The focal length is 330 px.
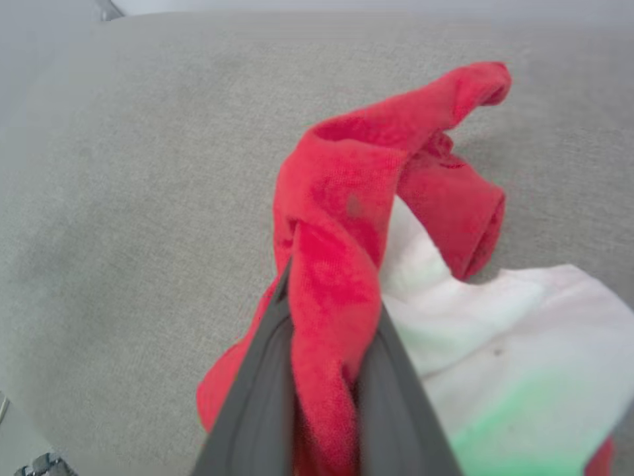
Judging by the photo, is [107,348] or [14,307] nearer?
[107,348]

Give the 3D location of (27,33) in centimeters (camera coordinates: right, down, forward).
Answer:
(-64.3, -45.4, 67.6)

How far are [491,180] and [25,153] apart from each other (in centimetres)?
52.5

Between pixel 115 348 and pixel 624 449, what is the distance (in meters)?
0.330

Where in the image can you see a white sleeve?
(493, 331)

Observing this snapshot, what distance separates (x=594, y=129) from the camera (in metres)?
0.212

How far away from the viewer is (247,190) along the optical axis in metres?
0.265

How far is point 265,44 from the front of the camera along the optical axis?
13.82 inches

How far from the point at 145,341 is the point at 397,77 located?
300mm

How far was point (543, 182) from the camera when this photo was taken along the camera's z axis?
20.5 centimetres

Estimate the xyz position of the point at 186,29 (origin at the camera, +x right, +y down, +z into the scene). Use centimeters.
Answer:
(-17.4, -27.8, 42.0)

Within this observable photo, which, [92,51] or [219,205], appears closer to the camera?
[219,205]

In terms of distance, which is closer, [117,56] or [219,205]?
[219,205]

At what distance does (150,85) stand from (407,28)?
0.958 feet

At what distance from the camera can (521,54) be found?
0.259 metres

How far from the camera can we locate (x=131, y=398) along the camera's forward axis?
0.238 m

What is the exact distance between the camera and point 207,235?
258 millimetres

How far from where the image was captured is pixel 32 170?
0.375 metres
